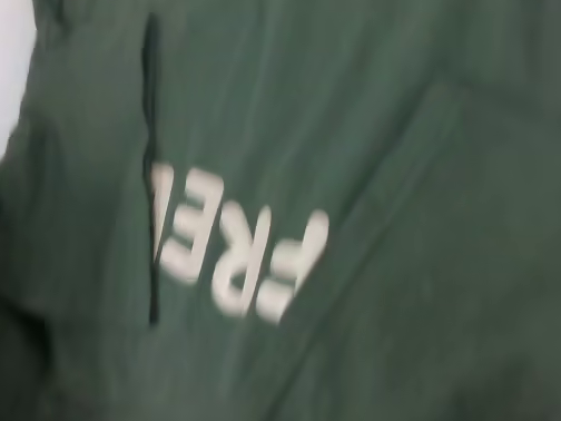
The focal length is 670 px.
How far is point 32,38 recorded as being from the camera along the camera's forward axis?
20.31 inches

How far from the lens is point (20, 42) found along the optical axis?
525mm

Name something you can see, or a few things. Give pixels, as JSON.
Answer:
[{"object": "shirt", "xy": [368, 164]}]

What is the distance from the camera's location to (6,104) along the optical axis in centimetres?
52.2

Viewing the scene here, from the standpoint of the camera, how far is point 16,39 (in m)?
0.529

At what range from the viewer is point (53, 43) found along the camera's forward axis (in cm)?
46.6
